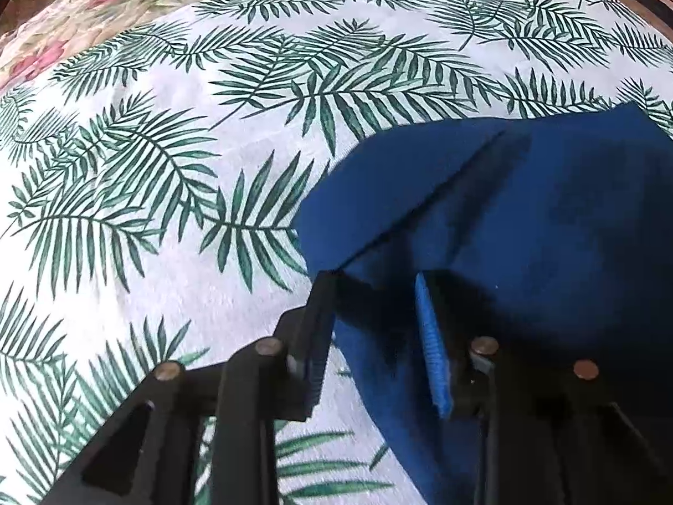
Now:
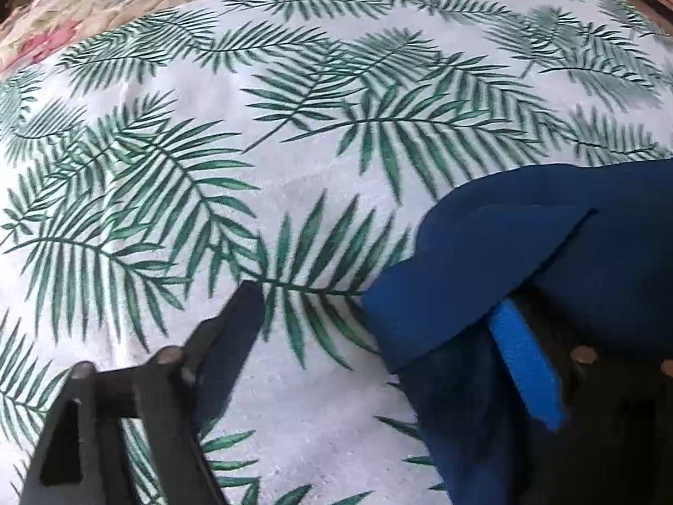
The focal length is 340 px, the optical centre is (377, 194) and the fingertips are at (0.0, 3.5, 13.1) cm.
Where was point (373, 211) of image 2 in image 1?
[311, 163]
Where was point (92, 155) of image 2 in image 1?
[85, 148]
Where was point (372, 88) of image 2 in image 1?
[318, 70]
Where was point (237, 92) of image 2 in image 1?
[206, 84]
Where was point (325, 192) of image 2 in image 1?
[274, 152]
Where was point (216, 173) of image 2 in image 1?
[187, 148]
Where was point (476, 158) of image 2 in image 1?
[405, 115]
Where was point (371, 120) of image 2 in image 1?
[315, 95]
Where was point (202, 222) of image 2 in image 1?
[175, 185]
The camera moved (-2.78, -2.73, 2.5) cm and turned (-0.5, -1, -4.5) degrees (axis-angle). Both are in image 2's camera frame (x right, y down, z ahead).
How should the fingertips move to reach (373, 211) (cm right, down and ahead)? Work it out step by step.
In image 1: (311, 163)
Lens distortion: small
Without the rotation = (311, 163) rotated by (0.5, 1, 4.5) degrees = (320, 155)
Shift in y = 155 − 211 = -56 px
Pixels from centre = 155 − 194 = -39 px
Depth = (focal length × move down − pixels from centre × move ahead) / shift = (340 × (-2.73) − (-39) × 2.5) / (-56) = (-928.2 − (-97.5)) / (-56) = -830.7 / (-56) = 14.8 cm
Right of the camera = (x − centre x) × depth / focal length = (373 − 377) × 14.8 / 340 = -0.2 cm
Down from the camera = (y − centre y) × depth / focal length = (211 − 194) × 14.8 / 340 = 0.7 cm
Offset = (right, down, depth) − fingertips = (-0.2, 0.7, 14.8) − (0.0, 3.5, 13.1) = (-0.2, -2.8, 1.7) cm
Is that point where the fingertips would close? no
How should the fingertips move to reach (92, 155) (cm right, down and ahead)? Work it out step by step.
In image 1: (85, 148)
Lens distortion: too large to triangulate
Depth by eye ≈ 15.7 cm
Right of the camera ≈ -17.9 cm
Down from the camera ≈ -2.4 cm
Offset = (right, down, depth) − fingertips = (-17.9, -2.4, 15.7) − (0.0, 3.5, 13.1) = (-17.9, -5.9, 2.6) cm
Is that point where the fingertips would close? no
